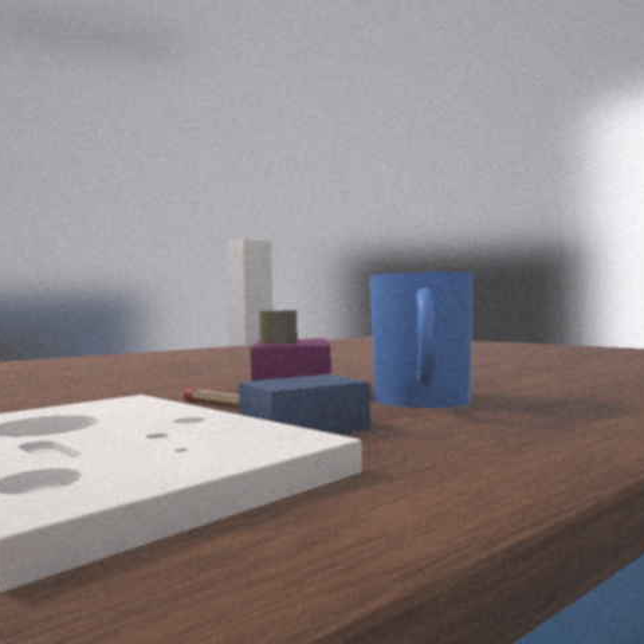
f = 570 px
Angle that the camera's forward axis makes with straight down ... 88°
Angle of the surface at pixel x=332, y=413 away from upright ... 0°
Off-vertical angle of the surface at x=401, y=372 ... 1°
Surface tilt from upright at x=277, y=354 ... 0°
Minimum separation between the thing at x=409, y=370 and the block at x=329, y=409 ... 46 mm
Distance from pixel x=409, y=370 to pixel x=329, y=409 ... 101 mm
